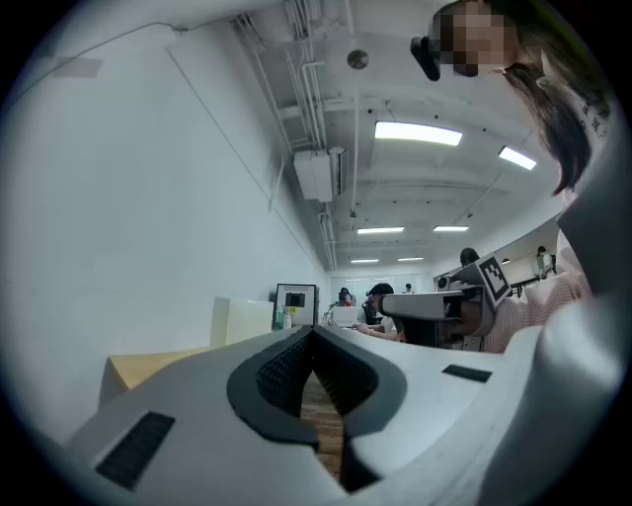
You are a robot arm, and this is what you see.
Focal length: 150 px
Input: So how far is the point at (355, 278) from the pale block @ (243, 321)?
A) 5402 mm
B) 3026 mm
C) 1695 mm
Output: A)
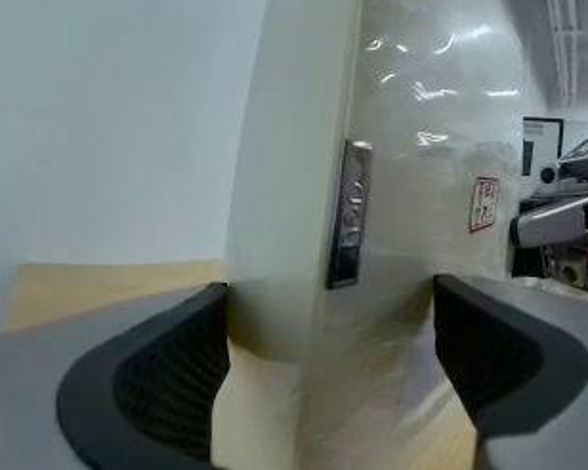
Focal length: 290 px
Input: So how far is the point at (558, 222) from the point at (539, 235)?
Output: 19 mm.
